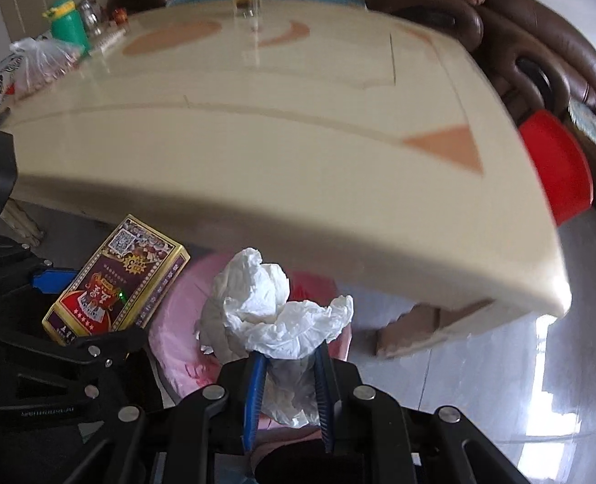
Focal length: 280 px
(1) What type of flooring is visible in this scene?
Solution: The floor is made of shiny grey tiles.
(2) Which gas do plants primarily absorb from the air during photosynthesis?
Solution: Carbon dioxide
(3) closer to camera: the point at x=116, y=100 or the point at x=241, y=359?
Solution: The point at x=241, y=359
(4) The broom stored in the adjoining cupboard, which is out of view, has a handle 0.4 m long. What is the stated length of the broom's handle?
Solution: The broom's handle is stated to be 0.4 m long.
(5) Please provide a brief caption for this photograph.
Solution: A robotic gripper holds crumpled white material near the edge of a table.
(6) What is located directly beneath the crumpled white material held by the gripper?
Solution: A pink-lined bin
(7) What is the depth value of the point at x=130, y=134?
Solution: About 24 centimeters
(8) Is the pink bin liner at pixel x=183, y=327 set back farther from the camera than the cream table at pixel x=337, y=200? Write 1 for yes and 0 for no.
Solution: 1
